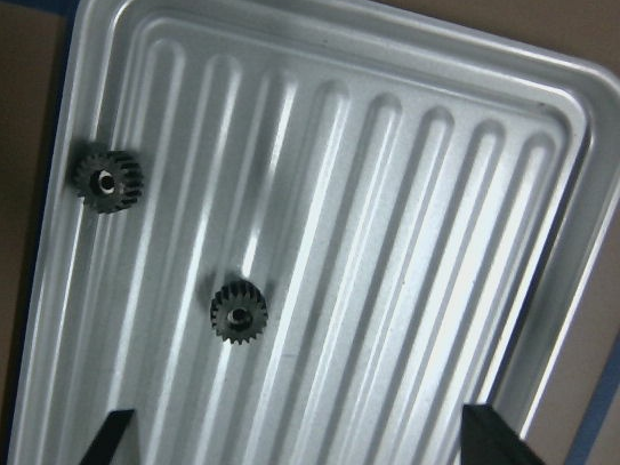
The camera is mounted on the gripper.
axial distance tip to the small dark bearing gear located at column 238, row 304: 39mm
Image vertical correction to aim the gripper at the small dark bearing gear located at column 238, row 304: Up
